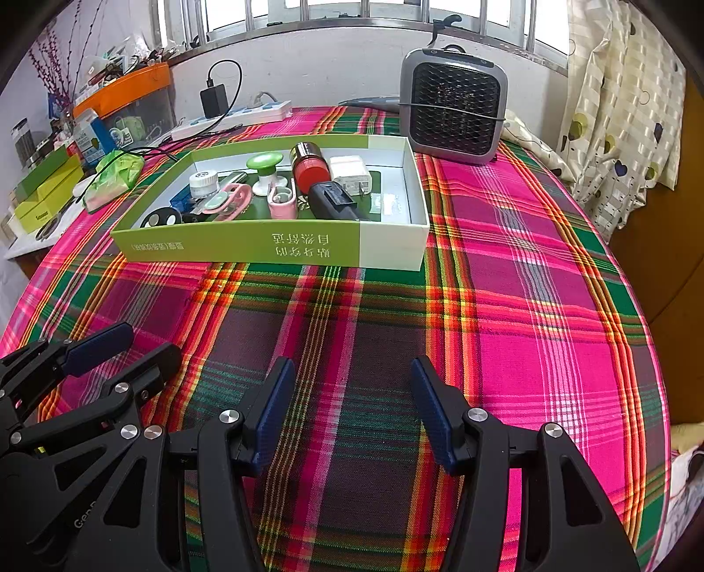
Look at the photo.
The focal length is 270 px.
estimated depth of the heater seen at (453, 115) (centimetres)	22
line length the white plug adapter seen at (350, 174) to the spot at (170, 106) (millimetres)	721
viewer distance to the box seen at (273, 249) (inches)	6
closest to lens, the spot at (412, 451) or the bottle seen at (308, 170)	spot at (412, 451)
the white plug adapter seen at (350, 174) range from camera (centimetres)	20
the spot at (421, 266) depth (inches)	7
